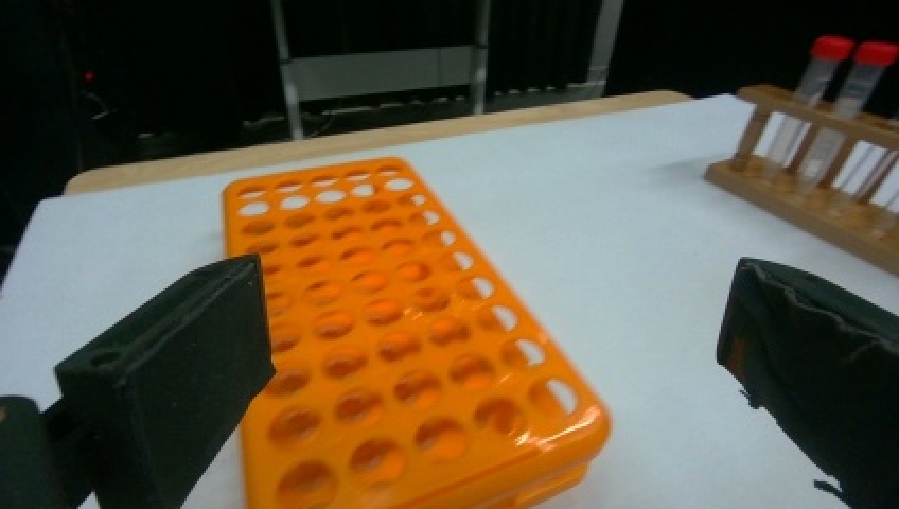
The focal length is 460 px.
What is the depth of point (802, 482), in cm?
20.0
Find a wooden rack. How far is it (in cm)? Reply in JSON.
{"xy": [838, 217], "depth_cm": 35.4}
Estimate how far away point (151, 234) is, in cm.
33.2
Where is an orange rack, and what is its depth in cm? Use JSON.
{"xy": [425, 408], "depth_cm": 16.8}
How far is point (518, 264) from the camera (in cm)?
31.8
